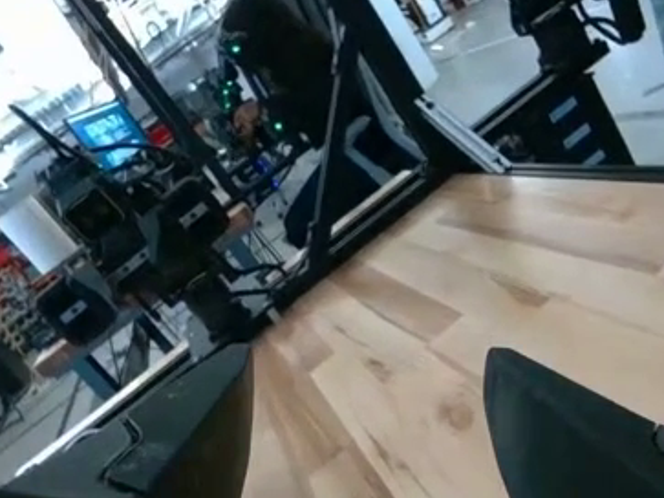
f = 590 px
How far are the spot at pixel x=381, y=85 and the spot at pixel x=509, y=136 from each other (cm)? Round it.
19 centimeters.
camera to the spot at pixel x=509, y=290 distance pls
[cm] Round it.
47 centimeters.
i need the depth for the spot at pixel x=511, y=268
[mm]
504 millimeters.
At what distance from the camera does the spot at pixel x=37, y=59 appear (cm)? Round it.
438 centimeters.
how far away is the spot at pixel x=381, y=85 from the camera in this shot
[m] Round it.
0.77 meters.
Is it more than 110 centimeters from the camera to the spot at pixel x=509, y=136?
No.
